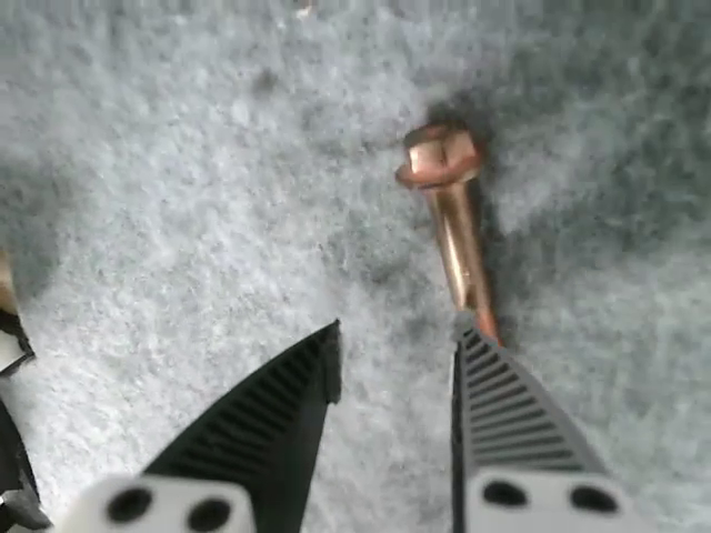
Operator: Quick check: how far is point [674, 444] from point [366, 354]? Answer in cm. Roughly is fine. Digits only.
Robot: 9
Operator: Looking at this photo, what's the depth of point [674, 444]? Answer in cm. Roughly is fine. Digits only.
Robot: 13
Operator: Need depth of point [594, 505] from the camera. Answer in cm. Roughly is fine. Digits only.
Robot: 7
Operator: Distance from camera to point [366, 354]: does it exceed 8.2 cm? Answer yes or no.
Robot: yes
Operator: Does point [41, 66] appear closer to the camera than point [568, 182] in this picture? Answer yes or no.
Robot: no
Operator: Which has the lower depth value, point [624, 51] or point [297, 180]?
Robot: point [624, 51]
